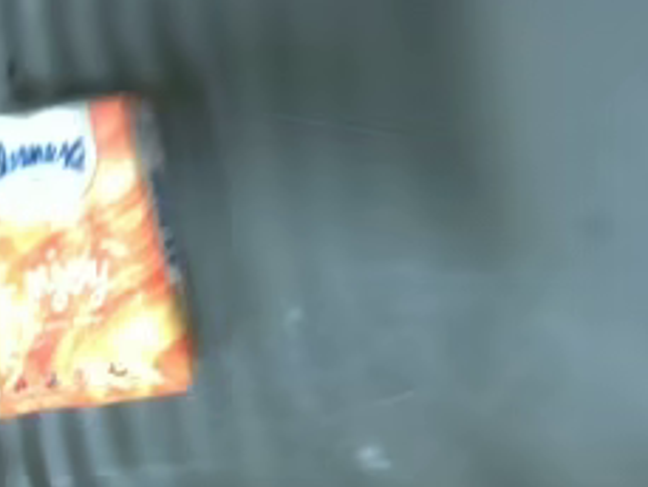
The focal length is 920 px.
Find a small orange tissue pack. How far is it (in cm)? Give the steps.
Location: (72, 278)
Endpoints: (40, 108), (90, 407)
Apparent span = sqrt((90 - 40)^2 + (407 - 108)^2) = 303 px
True span: about 7.6 cm
Depth = focal length * true span / apparent span = 920 * 7.6 / 303 = 23.1 cm
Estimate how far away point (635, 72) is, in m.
0.231
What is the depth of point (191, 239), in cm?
25.3
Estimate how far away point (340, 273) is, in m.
0.249
